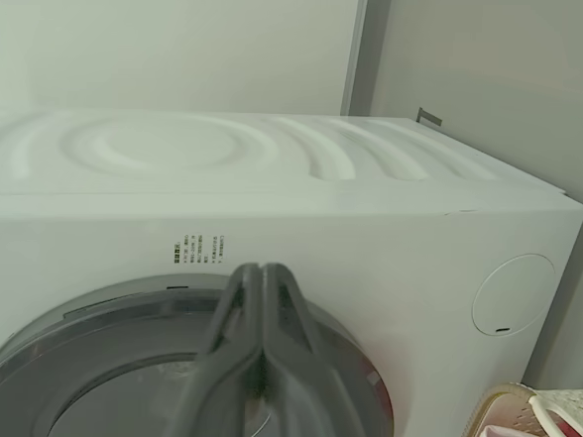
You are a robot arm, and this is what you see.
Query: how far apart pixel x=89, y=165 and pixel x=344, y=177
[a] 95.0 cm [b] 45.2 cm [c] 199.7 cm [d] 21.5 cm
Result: d
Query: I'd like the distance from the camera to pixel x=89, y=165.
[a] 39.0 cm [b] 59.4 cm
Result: a
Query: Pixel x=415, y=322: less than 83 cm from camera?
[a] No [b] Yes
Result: b
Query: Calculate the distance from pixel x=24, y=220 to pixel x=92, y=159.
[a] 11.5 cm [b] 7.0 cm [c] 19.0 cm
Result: a
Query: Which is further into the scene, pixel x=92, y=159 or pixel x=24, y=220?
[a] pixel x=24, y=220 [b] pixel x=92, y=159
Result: b
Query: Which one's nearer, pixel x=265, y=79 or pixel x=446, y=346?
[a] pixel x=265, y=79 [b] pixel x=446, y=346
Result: b
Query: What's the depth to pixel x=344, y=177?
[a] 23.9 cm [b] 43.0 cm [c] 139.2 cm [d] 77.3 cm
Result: b
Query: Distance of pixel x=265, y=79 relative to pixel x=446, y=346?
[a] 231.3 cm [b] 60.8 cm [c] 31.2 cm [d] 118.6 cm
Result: b
